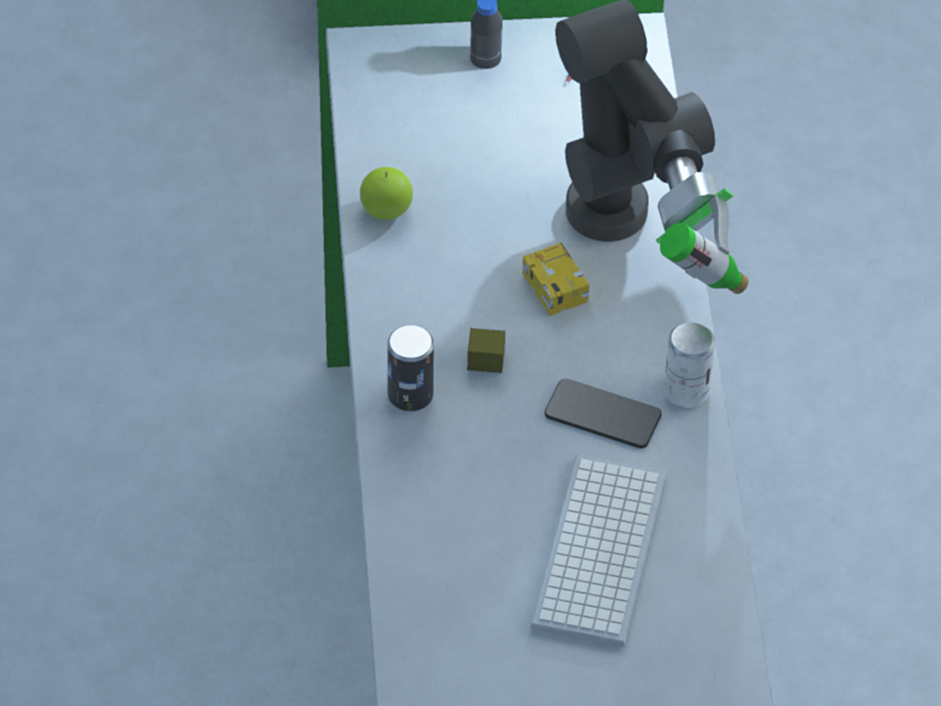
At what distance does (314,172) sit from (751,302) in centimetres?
85.5

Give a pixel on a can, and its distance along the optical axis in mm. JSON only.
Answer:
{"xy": [689, 365], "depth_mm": 5065}

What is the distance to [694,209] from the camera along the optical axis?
5.111 meters

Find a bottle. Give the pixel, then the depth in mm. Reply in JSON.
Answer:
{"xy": [702, 258], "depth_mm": 5018}

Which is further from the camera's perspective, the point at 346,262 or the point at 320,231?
the point at 320,231

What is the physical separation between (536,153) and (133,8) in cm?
169.6

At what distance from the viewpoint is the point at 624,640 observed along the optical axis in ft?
15.992

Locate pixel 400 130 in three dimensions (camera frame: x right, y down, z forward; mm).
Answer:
(-107, -339, 5481)

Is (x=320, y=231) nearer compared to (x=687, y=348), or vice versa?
(x=687, y=348)

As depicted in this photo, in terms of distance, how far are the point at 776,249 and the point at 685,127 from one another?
140.3 cm

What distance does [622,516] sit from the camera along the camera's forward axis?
5002mm

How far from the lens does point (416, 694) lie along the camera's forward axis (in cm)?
482.9

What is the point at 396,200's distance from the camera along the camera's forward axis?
5.316 metres

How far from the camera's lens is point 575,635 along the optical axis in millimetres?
4885

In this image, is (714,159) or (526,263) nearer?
(526,263)

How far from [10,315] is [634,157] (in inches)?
63.40

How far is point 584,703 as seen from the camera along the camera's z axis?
189.90 inches

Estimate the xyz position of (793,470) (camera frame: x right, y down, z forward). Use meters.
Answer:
(0.563, 0.204, 6.246)

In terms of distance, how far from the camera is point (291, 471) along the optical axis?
6228 mm
